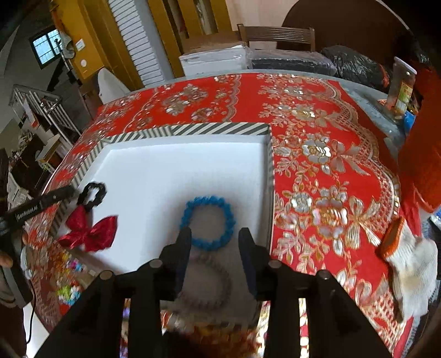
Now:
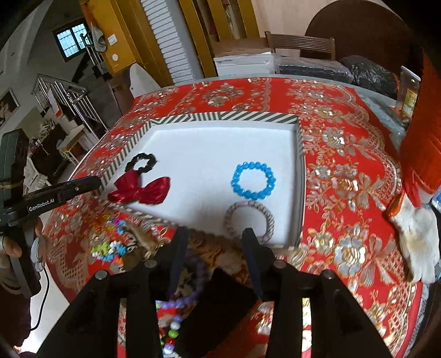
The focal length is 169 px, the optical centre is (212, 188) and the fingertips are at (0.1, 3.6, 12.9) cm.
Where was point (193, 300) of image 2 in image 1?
out of view
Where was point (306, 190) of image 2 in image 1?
[275, 233]
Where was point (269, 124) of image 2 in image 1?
[232, 136]
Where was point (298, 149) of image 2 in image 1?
[267, 171]
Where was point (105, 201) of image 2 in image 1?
[58, 243]
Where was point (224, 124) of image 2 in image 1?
[178, 140]
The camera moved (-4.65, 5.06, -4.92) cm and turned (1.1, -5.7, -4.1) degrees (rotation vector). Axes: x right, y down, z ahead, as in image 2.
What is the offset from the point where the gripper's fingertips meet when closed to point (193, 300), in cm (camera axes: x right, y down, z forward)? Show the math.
In image 1: out of view, so can't triangulate
Depth by eye ≈ 14.6 cm
Right of the camera ≈ -2.0 cm
Down from the camera ≈ 11.5 cm
From the fingertips = (right, down, depth) - fingertips = (-2.0, 11.5, 14.6) - (0.1, 3.6, 12.9) = (-2.1, 7.9, 1.7) cm
If I closed now, would that point be between the fingertips? no
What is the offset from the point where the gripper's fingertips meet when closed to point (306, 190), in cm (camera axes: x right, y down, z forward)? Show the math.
In image 1: (275, 233)
Lens distortion: significant, but it mostly cancels in the depth
Corrected for the turn = (275, 233) rotated by (-1.1, 5.7, 4.1) degrees = (292, 244)
Parallax in y = 244 - 190 = 54 px
Pixels from centre = 244 - 188 = 56 px
Depth = (focal length * move down - pixels from centre * move ahead) / parallax = (169 * 5.06 - 56 * (-4.92)) / 54 = (855.14 - (-275.52)) / 54 = 1130.66 / 54 = 20.9 cm
Right of the camera ≈ 13.0 cm
Down from the camera ≈ 0.2 cm
From the fingertips = (right, down, depth) - fingertips = (13.0, 0.2, 20.9) - (0.1, 3.6, 12.9) = (12.9, -3.4, 8.0) cm
If I closed now, would that point be between the fingertips? no
